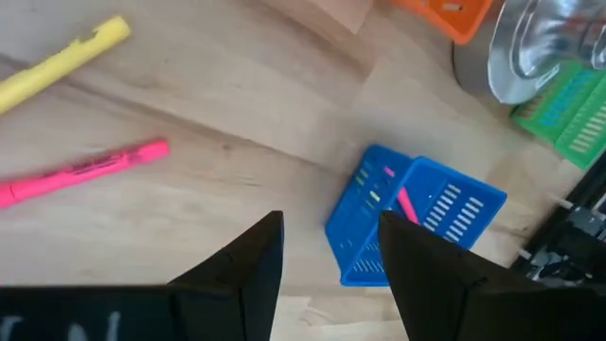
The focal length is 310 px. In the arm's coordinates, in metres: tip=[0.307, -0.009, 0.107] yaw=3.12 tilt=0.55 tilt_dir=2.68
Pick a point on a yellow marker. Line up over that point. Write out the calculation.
Yellow marker: pixel (62, 64)
Going straight down, the gripper lands at: (234, 119)
Offset right in the image ≈ -0.076 m
Offset up in the image ≈ 0.043 m
Image right, in the arm's axes = (cos(yaw), sin(yaw)) = (cos(3.12), sin(3.12)) = (-1.000, 0.022)
Image up, in the arm's axes = (-sin(yaw), cos(yaw)) = (-0.022, -1.000)
Move = offset right × image right + offset up × image up = -0.076 × (-1.000, 0.022) + 0.043 × (-0.022, -1.000) = (0.075, -0.045) m
New position = tip + move = (0.307, -0.009) + (0.075, -0.045) = (0.382, -0.054) m
Distance to move = √(0.075² + (-0.045)²) = 0.087 m
Lined up before the move (within 0.02 m)? 0.087 ≥ 0.02, so no
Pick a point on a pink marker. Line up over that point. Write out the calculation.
Pink marker: pixel (83, 172)
Going straight down, the gripper lands at: (234, 119)
Offset right in the image ≈ -0.087 m
Offset up in the image ≈ -0.012 m
Image right, in the arm's axes = (cos(yaw), sin(yaw)) = (cos(3.12), sin(3.12)) = (-1.000, 0.022)
Image up, in the arm's axes = (-sin(yaw), cos(yaw)) = (-0.022, -1.000)
Move = offset right × image right + offset up × image up = -0.087 × (-1.000, 0.022) + (-0.012) × (-0.022, -1.000) = (0.087, 0.010) m
New position = tip + move = (0.307, -0.009) + (0.087, 0.010) = (0.394, 0.001) m
Distance to move = √(0.087² + 0.010²) = 0.088 m
Lined up before the move (within 0.02 m)? 0.088 ≥ 0.02, so no
